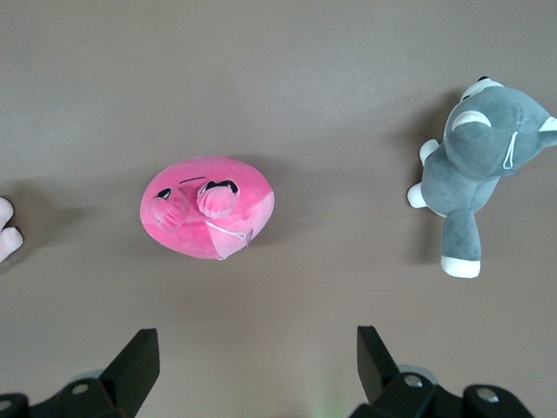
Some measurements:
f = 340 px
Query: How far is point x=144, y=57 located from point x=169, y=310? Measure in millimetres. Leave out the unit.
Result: 429
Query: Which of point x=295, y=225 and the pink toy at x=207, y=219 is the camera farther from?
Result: point x=295, y=225
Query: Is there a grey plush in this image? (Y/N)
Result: Y
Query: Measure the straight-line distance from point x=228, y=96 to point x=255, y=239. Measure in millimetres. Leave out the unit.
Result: 237
